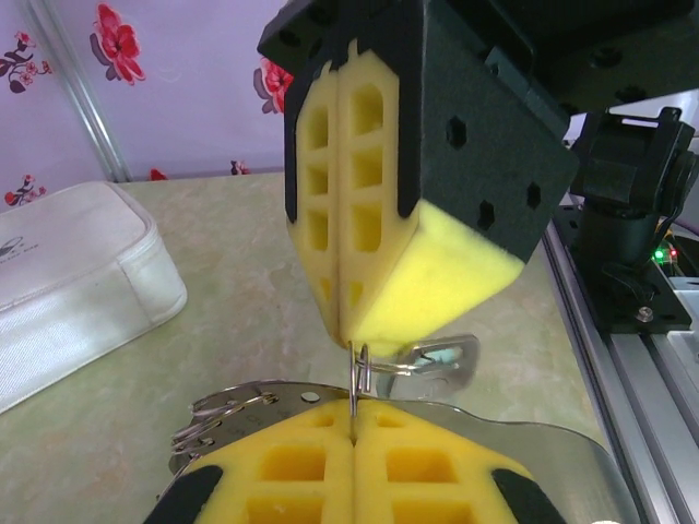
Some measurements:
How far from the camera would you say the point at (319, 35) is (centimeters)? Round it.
12
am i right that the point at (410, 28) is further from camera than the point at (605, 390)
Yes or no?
no
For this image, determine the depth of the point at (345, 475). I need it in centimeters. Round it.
6
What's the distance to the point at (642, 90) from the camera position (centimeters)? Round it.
10
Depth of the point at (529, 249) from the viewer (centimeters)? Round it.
10
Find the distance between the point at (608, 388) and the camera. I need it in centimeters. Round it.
32
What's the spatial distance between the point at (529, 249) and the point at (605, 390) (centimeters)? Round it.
28
